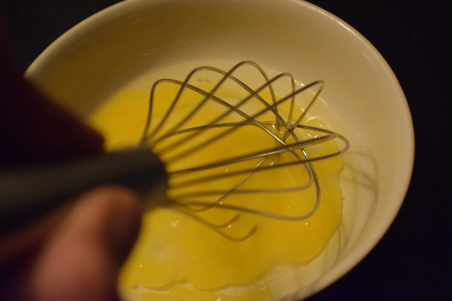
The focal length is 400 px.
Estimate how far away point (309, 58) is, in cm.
17.6
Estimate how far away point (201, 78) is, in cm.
18.9
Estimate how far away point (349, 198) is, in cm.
15.6
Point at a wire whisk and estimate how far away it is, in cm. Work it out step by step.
Location: (223, 129)
Edges: (140, 143), (346, 140)
Size in pixels = sqrt((346 - 140)^2 + (143 - 140)^2) = 206 px
Real size: about 8.5 cm
Distance = focal length * real size / size in pixels = 400 * 8.5 / 206 = 16.5 cm
